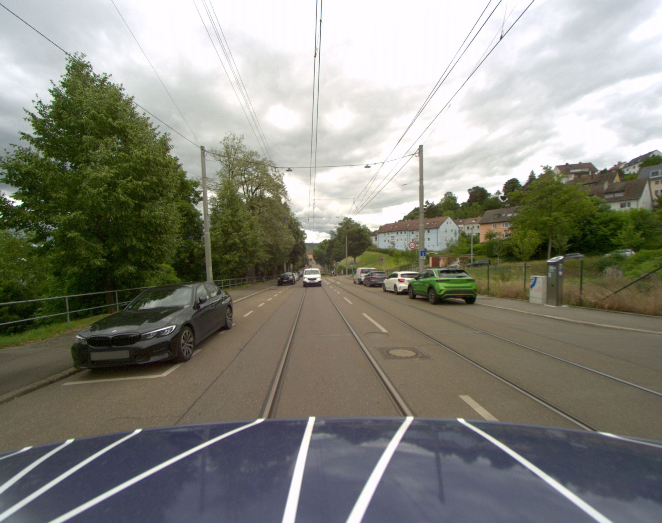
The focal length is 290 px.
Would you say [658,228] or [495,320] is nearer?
[495,320]

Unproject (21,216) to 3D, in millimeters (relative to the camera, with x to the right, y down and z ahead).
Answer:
(-8663, -1248, 7551)

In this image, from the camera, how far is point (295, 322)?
30.0 feet

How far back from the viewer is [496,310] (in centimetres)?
1123

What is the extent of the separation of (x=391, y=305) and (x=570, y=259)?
49.3 m

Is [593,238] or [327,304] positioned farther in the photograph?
[593,238]

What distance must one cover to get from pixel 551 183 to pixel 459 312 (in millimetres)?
45712

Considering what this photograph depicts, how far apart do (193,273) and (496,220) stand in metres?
82.5

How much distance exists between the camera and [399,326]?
8.54 metres

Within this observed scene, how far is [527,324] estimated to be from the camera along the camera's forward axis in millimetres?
8586

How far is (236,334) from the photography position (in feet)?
25.3

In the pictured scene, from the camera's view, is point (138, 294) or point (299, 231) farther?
point (299, 231)

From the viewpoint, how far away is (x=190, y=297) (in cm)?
690

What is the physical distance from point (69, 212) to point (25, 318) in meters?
16.9

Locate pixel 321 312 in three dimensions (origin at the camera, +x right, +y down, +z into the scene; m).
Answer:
(-0.43, 2.02, 11.36)

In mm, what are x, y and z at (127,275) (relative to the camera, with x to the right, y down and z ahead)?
(-6468, 437, 8735)

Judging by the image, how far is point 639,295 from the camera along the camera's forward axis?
11.3 m

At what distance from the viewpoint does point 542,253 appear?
59.6 metres

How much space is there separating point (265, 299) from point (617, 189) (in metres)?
86.5

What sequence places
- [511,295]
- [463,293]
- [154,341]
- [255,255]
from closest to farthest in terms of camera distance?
1. [154,341]
2. [463,293]
3. [511,295]
4. [255,255]

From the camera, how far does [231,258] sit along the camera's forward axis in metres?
23.9

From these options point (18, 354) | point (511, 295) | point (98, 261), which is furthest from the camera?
point (511, 295)

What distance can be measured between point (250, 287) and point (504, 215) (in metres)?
79.2
